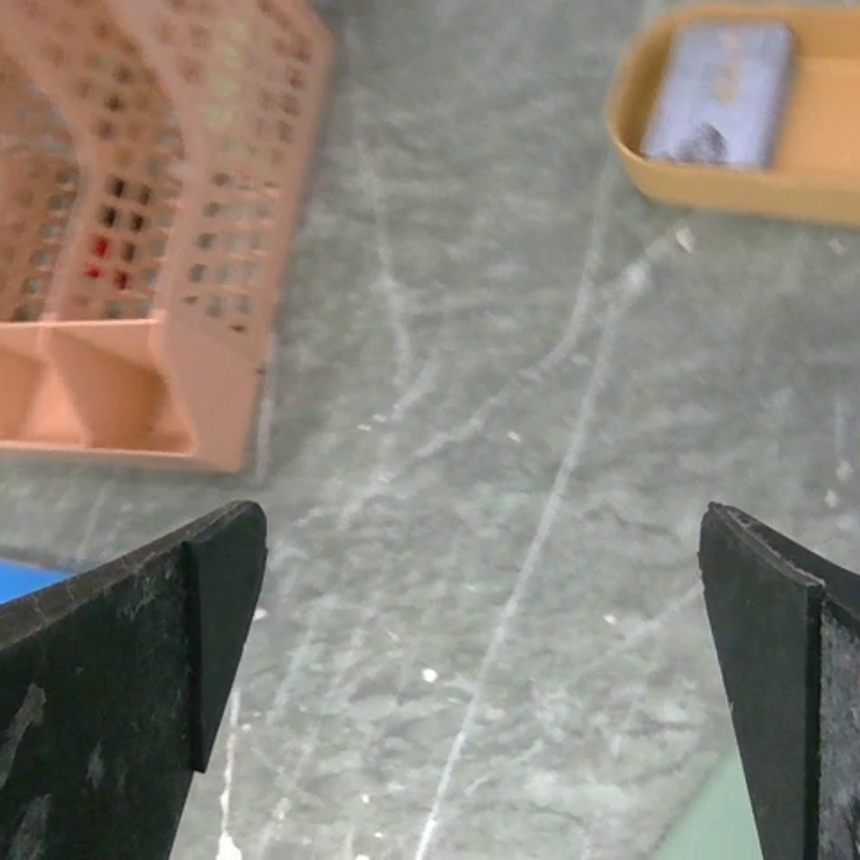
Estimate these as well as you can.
The gap from the gripper tips to the pale grey credit card is around 32.6 cm.
